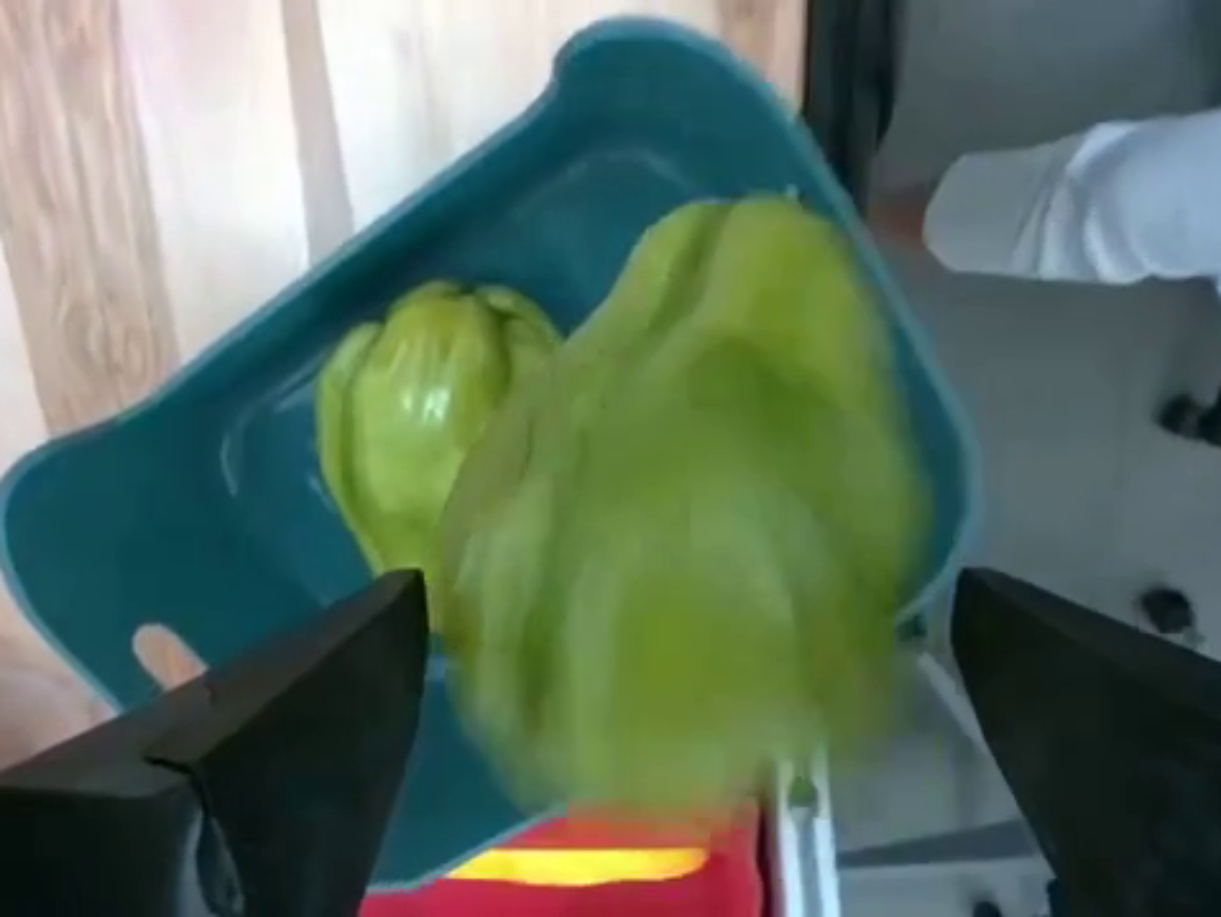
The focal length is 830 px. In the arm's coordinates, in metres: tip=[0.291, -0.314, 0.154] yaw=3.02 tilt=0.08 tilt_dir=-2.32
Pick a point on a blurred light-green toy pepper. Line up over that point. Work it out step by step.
Blurred light-green toy pepper: at (683, 512)
Spot straight below the gripper: (692, 613)
Offset right in the picture ≈ -0.002 m
Offset up in the picture ≈ 0.015 m
Picture right, in the arm's axes = (cos(yaw), sin(yaw)) = (cos(3.02), sin(3.02)) = (-0.993, 0.121)
Picture up, in the arm's axes = (-sin(yaw), cos(yaw)) = (-0.121, -0.993)
Move = offset right * picture right + offset up * picture up = -0.002 * (-0.993, 0.121) + 0.015 * (-0.121, -0.993) = (0.000, -0.015) m
New position = tip + move = (0.291, -0.314) + (0.000, -0.015) = (0.291, -0.329) m
Distance to move = sqrt(0.000^2 + (-0.015)^2) = 0.015 m
Lined up to begin with (within 0.02 m)? 0.015 < 0.02, so yes
